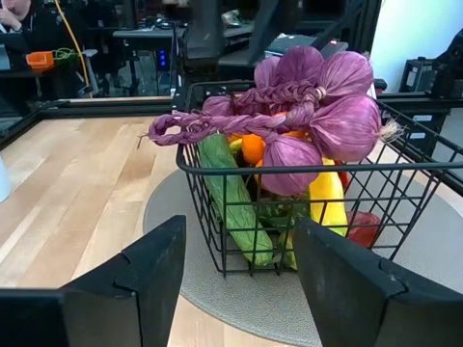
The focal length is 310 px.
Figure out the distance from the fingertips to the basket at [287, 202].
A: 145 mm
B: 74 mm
A
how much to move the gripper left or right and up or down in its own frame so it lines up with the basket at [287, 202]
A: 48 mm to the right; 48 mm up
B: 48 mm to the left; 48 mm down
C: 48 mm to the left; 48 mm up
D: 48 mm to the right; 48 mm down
D
